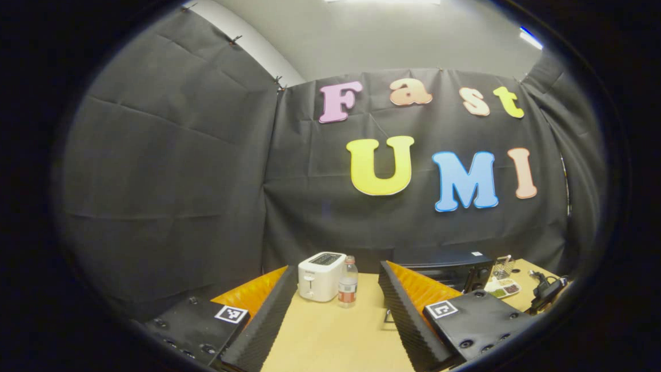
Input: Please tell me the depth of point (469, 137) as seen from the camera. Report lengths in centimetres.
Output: 75.4 cm or so.
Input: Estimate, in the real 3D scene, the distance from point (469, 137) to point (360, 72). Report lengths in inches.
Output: About 37.3 in.
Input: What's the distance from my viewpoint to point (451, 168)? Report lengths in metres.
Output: Roughly 0.769 m from the viewpoint.
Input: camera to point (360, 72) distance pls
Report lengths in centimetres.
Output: 113.9 cm.
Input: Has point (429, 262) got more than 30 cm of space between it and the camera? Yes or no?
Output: yes
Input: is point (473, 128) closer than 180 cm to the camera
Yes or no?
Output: yes
